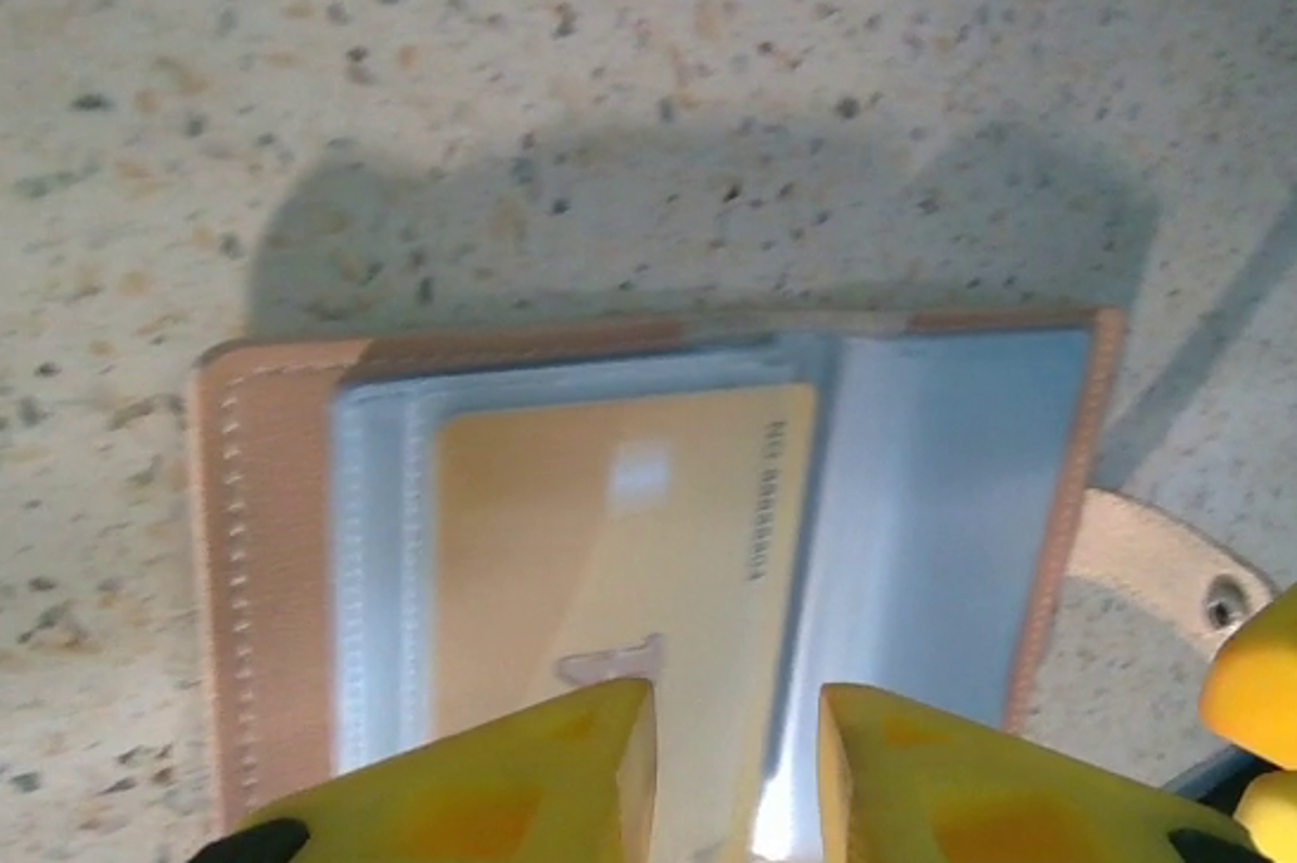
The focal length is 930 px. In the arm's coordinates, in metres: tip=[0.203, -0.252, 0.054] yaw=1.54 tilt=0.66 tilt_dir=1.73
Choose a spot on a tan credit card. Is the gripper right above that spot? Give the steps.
Tan credit card: at (605, 584)
Going straight down, the gripper lands at: (581, 589)
Error right in the picture ≈ 0.003 m
Error up in the picture ≈ -0.001 m
Picture right, in the arm's axes = (cos(yaw), sin(yaw)) = (cos(1.54), sin(1.54)) = (0.031, 1.000)
Picture up, in the arm's axes = (-sin(yaw), cos(yaw)) = (-1.000, 0.031)
Move = error right × picture right + error up × picture up = 0.003 × (0.031, 1.000) + (-0.001) × (-1.000, 0.031) = (0.001, 0.003) m
Goal = tip + move = (0.203, -0.252) + (0.001, 0.003) = (0.204, -0.249) m
Distance to move = √(0.001² + 0.003²) = 0.003 m
Lined up (within 0.02 m)? 0.003 < 0.02, so yes
